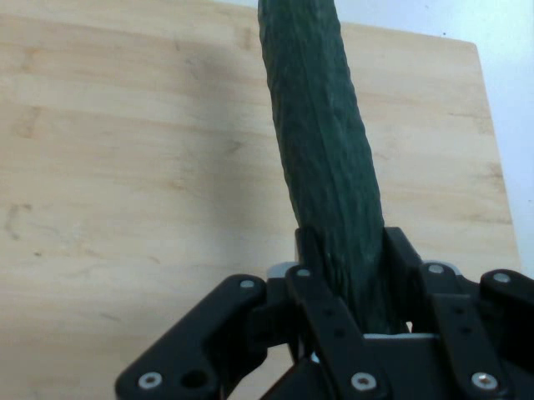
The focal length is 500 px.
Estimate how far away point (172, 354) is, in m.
0.111
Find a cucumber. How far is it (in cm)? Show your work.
Position in the image: (320, 142)
Edges: (284, 176), (372, 157)
Size in the image = √((372 − 284)² + (176 − 157)²) = 90 px
Actual size ≈ 3.4 cm
Distance = focal length × actual size ÷ size in the image = 500 × 3.4 ÷ 90 = 18.9 cm
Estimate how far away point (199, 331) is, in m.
0.120
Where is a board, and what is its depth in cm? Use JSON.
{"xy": [125, 167], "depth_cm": 30.7}
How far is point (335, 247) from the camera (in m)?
0.176
